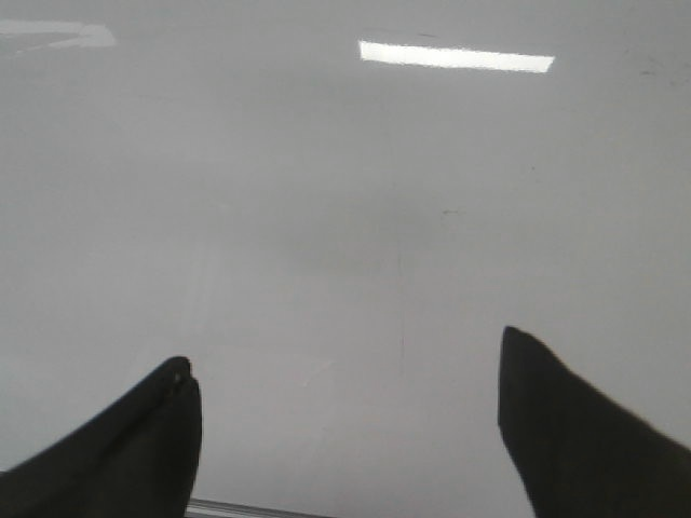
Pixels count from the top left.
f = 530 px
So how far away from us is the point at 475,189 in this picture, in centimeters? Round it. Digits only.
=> 31
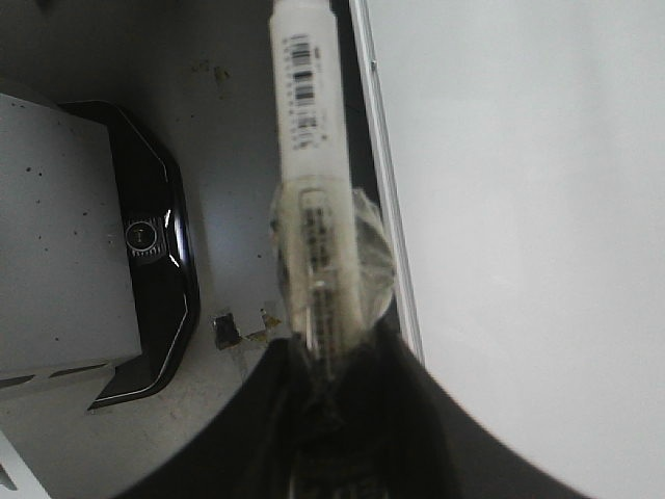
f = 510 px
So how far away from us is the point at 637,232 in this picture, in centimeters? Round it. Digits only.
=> 29
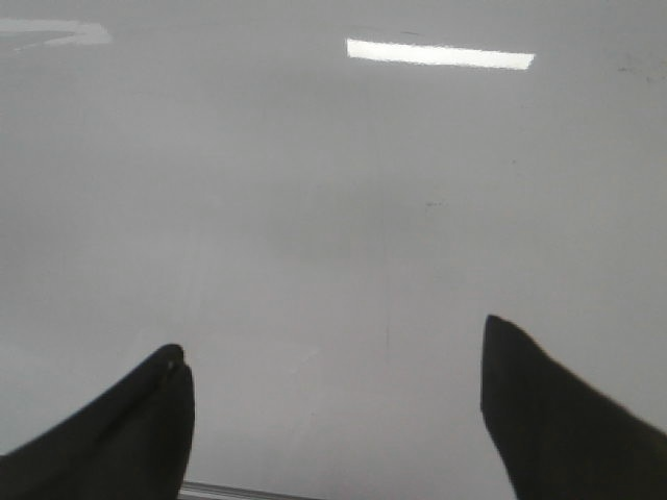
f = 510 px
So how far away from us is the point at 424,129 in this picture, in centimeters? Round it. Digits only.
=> 31
